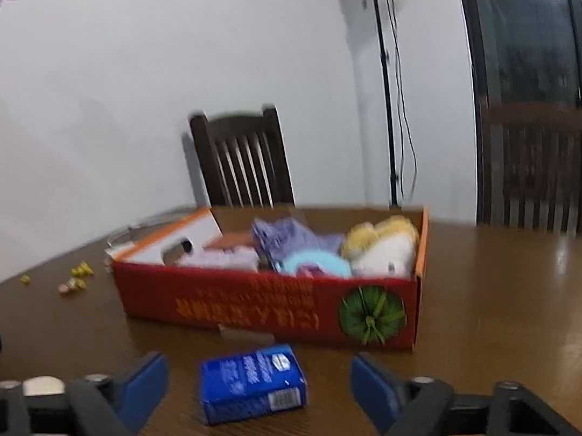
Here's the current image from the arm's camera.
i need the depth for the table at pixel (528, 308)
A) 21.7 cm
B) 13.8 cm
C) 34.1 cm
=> C
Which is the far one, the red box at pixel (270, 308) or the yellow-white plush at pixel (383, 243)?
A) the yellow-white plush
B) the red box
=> A
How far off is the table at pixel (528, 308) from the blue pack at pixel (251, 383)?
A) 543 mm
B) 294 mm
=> B
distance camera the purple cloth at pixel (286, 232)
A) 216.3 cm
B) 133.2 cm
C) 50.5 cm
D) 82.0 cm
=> C
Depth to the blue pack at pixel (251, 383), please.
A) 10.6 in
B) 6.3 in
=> A
